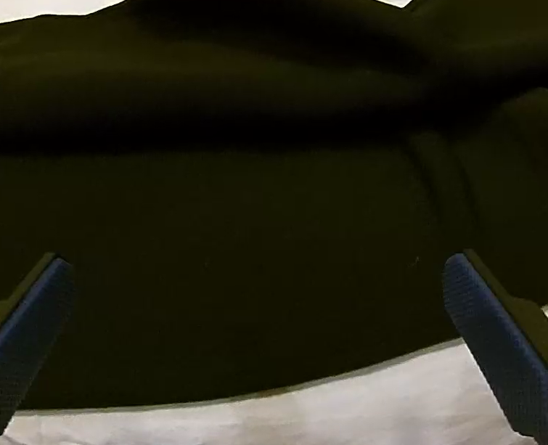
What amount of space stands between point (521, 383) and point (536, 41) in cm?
22.1

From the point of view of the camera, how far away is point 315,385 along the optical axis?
0.160 meters

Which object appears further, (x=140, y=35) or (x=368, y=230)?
(x=140, y=35)

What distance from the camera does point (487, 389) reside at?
153 mm

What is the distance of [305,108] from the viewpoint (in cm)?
20.4

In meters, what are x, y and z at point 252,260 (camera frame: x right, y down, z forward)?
(-0.009, 0.016, 0.183)

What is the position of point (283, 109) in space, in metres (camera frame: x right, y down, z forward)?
(0.005, -0.053, 0.205)

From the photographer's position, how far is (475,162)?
0.647 feet

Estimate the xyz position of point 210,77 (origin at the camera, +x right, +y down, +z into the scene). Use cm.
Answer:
(-3.1, -7.1, 20.9)

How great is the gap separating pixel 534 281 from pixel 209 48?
0.674ft

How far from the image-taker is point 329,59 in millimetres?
214

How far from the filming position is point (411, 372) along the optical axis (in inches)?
6.29

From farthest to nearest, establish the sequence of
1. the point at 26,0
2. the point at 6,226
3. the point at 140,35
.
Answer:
the point at 26,0
the point at 140,35
the point at 6,226

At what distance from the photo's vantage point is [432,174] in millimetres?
195

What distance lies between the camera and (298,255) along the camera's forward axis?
0.183m

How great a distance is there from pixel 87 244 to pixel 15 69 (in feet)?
0.408

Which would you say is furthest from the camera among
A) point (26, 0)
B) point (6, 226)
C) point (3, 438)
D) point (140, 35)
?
point (26, 0)

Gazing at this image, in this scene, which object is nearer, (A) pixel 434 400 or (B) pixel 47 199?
(A) pixel 434 400

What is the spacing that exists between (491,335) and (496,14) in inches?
10.39

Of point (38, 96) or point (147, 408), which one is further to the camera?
point (38, 96)

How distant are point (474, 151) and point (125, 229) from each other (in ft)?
0.552

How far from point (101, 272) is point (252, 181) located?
0.079m

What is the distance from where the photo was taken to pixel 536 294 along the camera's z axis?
165 millimetres
